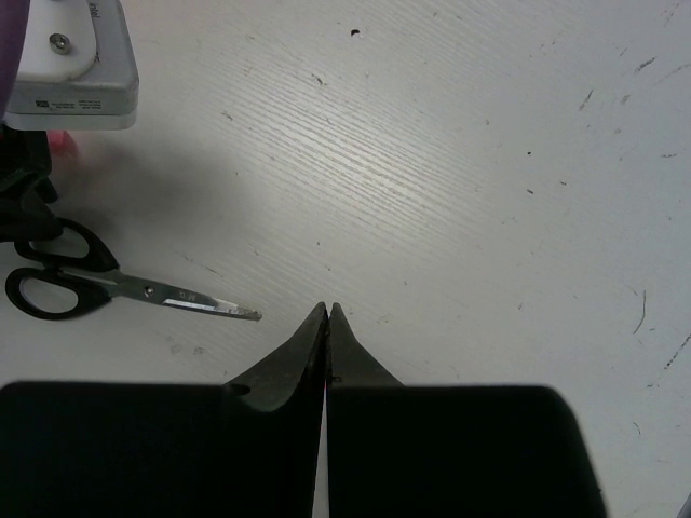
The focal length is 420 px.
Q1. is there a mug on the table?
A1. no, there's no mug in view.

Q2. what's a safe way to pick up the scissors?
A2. by the handles, keeping clear of the tips

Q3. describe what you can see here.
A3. a pair of black-handled scissors lies closed on a scuffed white surface, over on the left. above it are a white and grey boxy device, some dark parts and a bit of something pink. the dark gripper jaws stick up from the bottom of the view.

Q4. Quick one: lateral offset from the jaws to the scissors at (103, 286), in meters? Leave out the unit. Positive means right.
A4. -0.148

